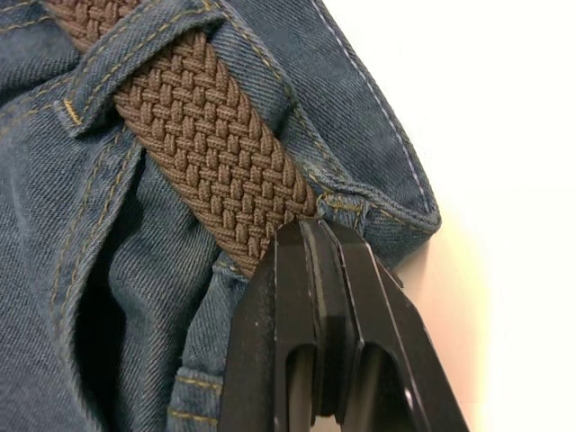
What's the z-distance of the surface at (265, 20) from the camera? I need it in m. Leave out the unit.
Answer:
0.101
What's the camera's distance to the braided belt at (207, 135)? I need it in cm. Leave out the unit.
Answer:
9.1
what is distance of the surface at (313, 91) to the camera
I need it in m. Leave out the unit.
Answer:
0.099
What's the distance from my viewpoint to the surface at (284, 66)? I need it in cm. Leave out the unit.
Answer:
9.9
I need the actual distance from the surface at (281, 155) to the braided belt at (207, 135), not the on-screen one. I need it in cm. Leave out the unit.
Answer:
2.0
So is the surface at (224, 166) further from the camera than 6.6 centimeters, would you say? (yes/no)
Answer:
yes
